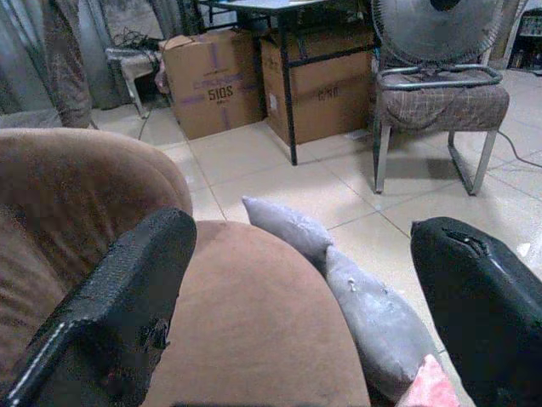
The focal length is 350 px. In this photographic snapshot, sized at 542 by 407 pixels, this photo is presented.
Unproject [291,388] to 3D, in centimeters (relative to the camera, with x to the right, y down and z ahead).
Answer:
(2.7, 24.9, 46.9)

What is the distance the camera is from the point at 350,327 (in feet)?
1.941

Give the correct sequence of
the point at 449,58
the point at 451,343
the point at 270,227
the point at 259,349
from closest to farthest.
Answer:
the point at 451,343
the point at 259,349
the point at 270,227
the point at 449,58

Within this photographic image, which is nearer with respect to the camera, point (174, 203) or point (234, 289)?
point (234, 289)

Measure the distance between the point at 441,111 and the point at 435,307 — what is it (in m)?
1.283

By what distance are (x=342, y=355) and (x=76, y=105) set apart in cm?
131.5

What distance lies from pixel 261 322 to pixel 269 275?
10.6 centimetres

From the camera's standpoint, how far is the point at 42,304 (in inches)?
24.27

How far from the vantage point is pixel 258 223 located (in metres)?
0.849

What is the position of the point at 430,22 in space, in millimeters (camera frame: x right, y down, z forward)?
(542, -613, 1176)

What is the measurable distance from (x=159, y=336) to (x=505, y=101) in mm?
1391

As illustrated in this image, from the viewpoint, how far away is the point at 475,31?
119.8 centimetres

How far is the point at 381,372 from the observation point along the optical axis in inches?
21.04

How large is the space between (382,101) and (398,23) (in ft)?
0.886

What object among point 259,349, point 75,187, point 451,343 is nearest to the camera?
point 451,343

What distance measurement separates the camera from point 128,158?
69.3 cm

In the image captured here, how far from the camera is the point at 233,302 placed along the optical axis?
0.595m

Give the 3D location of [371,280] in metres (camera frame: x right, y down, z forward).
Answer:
(0.191, 0.147, 0.665)

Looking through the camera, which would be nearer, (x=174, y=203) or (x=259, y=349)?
(x=259, y=349)

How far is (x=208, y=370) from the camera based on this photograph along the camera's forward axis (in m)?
0.496

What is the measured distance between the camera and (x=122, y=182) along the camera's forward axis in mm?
678

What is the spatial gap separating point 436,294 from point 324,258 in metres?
0.666

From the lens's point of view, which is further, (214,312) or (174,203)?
(174,203)
